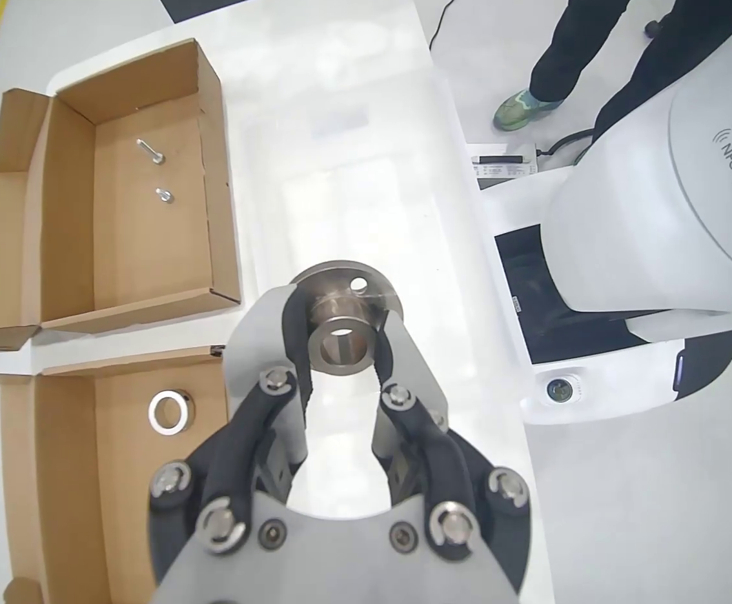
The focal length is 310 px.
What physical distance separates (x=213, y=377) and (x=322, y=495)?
0.583 ft

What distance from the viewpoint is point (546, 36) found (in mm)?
1299

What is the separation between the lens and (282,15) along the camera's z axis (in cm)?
43.3

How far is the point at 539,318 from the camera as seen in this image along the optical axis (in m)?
0.753

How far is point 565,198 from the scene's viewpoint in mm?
342

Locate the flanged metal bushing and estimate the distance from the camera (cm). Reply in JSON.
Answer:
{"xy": [342, 337], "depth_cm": 14.2}

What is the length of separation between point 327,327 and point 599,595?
1406mm

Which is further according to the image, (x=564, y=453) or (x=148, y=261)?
(x=564, y=453)

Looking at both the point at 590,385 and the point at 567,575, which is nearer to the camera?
the point at 590,385

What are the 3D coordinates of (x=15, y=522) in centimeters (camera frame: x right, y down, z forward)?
(-54.0, 33.9, 36.3)

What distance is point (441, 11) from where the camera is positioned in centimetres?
133.7

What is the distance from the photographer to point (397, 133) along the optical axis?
0.385m

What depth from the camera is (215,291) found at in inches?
11.55

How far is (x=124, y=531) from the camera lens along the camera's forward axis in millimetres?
309

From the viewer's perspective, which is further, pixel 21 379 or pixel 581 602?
pixel 581 602

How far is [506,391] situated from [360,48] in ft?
1.513

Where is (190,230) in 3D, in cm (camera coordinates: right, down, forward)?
(-22.2, -9.1, 37.5)

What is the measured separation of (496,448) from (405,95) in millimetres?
421
